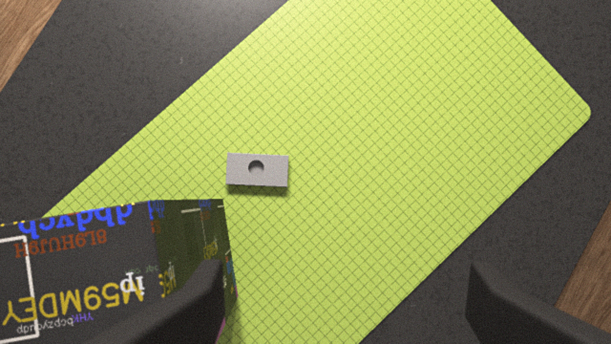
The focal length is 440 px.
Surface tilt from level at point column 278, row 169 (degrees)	0
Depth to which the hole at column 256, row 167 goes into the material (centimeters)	0.6
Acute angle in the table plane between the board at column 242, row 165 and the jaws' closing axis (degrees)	2
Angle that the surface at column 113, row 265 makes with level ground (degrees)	0
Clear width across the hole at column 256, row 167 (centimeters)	1.6
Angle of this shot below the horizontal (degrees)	86
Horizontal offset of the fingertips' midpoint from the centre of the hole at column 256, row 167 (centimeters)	7.3
